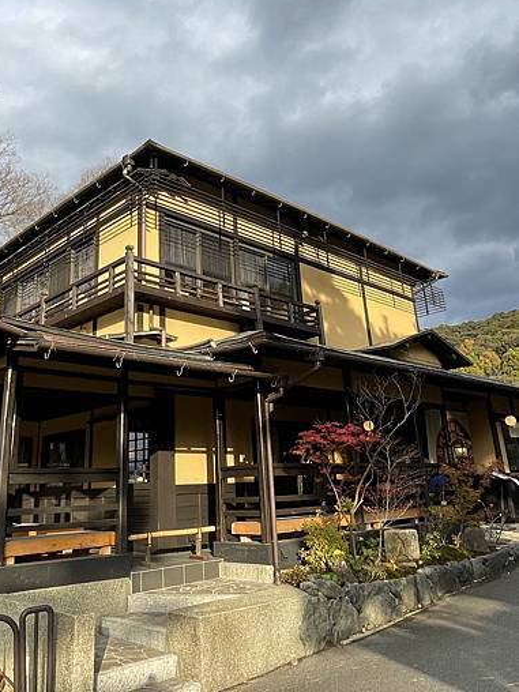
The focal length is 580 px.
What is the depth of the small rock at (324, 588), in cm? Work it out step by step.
Endpoints: (309, 581), (342, 593)
Actual span ≈ 39.5 cm
Span in pixels = √((342 − 309)² + (593 − 581)²) = 35 px
Depth = focal length × actual span ÷ span in pixels = 580 × 39.5 ÷ 35 = 654.6 cm
